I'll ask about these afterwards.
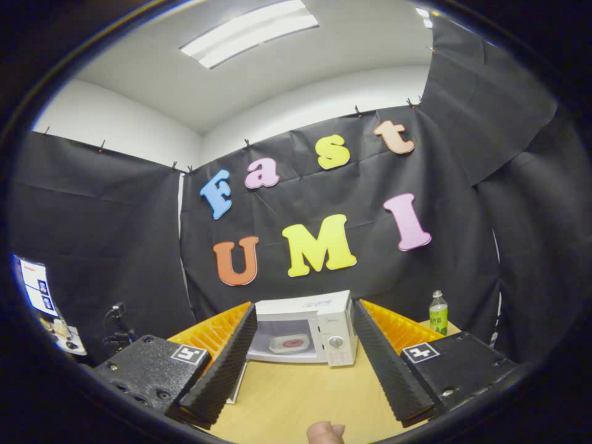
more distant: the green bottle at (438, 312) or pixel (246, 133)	pixel (246, 133)
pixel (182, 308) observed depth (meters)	1.086
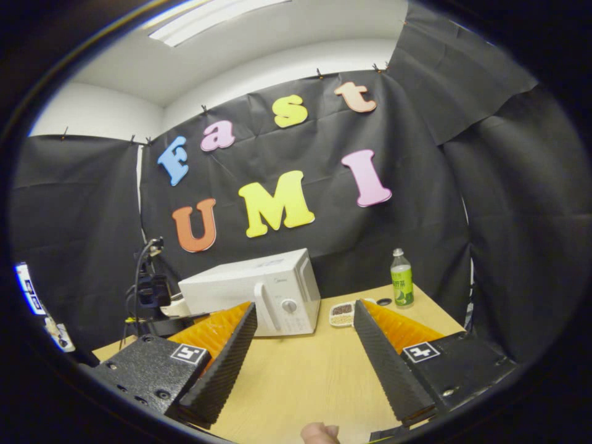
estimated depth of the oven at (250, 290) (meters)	0.536
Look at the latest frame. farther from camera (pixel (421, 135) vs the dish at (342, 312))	pixel (421, 135)
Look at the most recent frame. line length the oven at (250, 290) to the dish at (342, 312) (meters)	0.332
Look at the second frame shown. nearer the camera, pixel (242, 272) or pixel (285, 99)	pixel (242, 272)
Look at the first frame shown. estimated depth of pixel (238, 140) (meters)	1.909
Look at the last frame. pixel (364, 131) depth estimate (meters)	0.868
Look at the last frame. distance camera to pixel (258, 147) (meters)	1.021
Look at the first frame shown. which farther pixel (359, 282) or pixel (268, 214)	pixel (268, 214)
